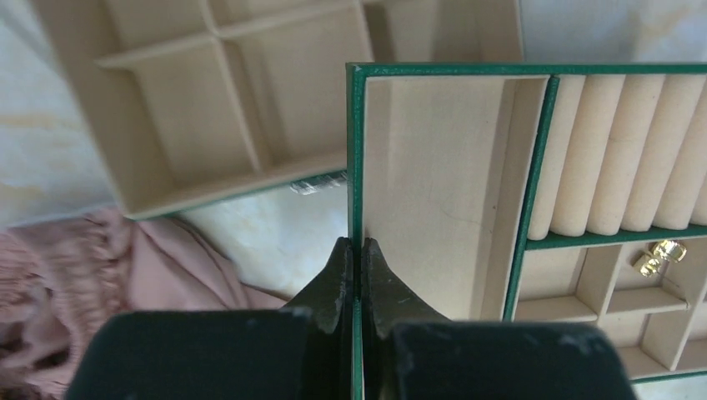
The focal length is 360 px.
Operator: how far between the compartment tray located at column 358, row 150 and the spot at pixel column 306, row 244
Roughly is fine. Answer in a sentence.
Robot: It's about 6 inches.
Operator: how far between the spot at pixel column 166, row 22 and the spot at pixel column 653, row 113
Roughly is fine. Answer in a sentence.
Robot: It's about 10 inches.
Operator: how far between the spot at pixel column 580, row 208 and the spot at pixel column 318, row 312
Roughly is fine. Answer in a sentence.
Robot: It's about 5 inches.
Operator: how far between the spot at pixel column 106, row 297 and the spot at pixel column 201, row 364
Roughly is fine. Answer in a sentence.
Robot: It's about 10 inches.
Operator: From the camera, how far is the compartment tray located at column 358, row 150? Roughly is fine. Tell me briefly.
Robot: 5 inches, roughly.
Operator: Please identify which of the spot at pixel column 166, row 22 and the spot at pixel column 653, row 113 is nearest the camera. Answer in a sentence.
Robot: The spot at pixel column 653, row 113 is closer to the camera.
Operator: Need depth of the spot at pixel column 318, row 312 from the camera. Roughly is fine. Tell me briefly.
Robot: 3 inches or so.
